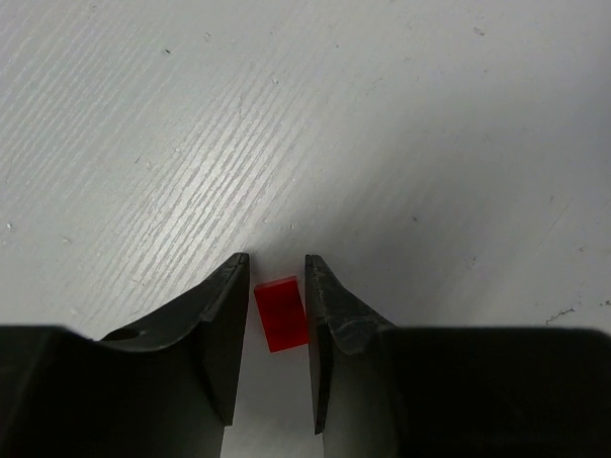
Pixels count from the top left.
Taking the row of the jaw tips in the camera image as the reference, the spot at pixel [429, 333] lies below it.
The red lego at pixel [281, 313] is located 1.8 centimetres from the end effector's fingertips.
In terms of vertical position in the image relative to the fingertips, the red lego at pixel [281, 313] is further down.
